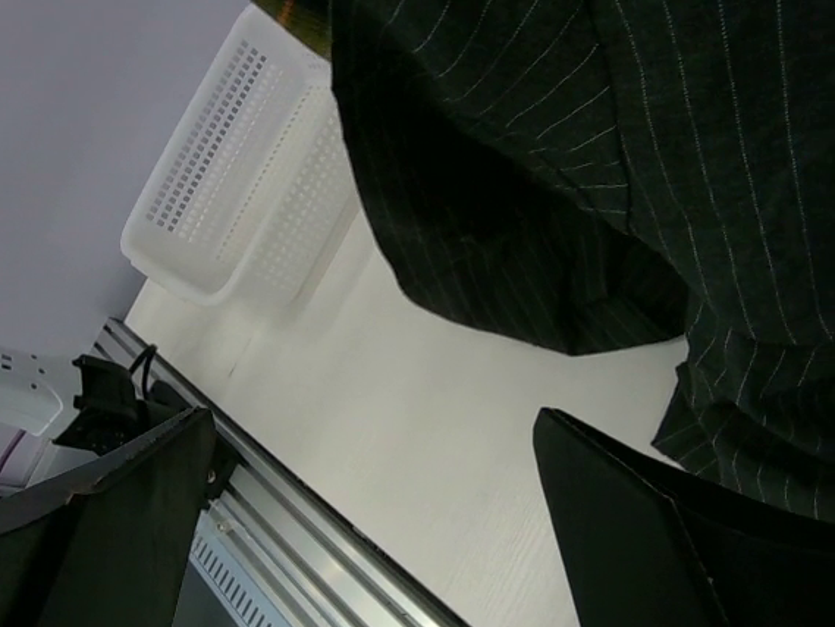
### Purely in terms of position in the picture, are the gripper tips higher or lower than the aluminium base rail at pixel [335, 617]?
higher

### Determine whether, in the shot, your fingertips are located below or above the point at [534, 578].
above

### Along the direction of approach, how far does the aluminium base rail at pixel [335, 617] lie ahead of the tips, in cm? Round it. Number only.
5

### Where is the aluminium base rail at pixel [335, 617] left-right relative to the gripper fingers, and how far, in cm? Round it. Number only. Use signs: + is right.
-3

